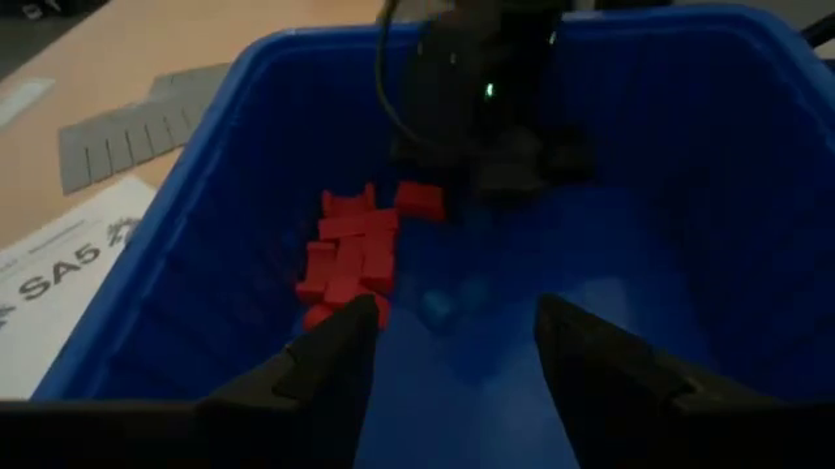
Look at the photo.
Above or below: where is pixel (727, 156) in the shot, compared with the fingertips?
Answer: above
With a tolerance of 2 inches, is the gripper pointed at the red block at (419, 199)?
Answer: no
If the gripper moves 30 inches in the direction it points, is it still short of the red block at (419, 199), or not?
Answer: no
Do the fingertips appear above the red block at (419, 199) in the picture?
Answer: no
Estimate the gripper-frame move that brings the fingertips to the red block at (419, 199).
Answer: left 0.5 inches; down 2.6 inches; forward 14.1 inches
